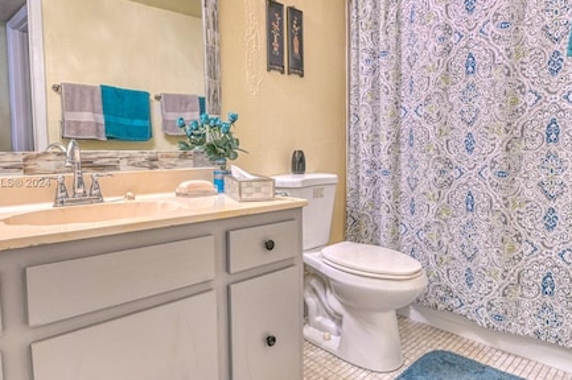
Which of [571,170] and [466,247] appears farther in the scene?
[466,247]

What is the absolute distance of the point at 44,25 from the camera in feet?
4.36

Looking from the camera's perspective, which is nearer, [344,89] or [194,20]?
[194,20]

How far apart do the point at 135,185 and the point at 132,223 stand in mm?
609

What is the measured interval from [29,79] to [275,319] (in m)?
1.15

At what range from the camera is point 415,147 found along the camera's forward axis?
1978 mm

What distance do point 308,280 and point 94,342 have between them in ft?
4.20

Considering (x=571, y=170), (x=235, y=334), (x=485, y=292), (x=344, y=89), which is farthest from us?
(x=344, y=89)

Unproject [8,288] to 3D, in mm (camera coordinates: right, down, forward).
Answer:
(-582, 207, 843)

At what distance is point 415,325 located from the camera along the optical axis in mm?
2094

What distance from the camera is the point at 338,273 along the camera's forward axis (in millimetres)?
1644

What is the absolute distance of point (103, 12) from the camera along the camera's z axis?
4.75 ft

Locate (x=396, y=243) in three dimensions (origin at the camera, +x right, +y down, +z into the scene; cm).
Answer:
(62, 30, 212)

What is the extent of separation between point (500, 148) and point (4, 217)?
6.05 ft

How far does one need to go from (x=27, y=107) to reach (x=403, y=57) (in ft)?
5.56

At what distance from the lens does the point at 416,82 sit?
194 centimetres

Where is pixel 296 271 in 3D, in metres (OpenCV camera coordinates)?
(0.04, 0.29, 1.38)

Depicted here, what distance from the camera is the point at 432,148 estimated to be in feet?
6.24

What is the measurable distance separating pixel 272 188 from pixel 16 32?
967 mm

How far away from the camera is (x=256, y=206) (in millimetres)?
1220

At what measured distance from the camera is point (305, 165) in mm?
2136

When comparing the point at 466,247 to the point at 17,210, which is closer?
the point at 17,210

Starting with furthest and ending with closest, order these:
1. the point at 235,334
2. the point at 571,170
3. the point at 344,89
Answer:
1. the point at 344,89
2. the point at 571,170
3. the point at 235,334
